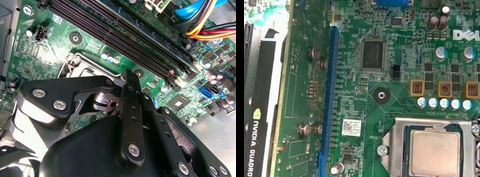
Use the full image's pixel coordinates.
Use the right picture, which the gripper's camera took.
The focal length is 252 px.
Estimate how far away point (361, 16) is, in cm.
18.7
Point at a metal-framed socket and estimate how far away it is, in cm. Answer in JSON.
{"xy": [391, 153], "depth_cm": 16.7}
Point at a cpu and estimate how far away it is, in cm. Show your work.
Location: (438, 154)
Edges: (410, 153), (460, 155)
Size in the image = √((460 − 410)² + (155 − 153)²) = 50 px
Real size ≈ 3.2 cm
Depth = focal length × real size / size in the image = 252 × 3.2 / 50 = 16.1 cm
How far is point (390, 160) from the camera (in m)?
0.167
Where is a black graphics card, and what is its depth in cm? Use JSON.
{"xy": [258, 147], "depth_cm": 10.7}
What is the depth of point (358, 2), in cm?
18.8
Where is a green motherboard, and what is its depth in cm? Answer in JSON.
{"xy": [382, 13], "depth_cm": 18.5}
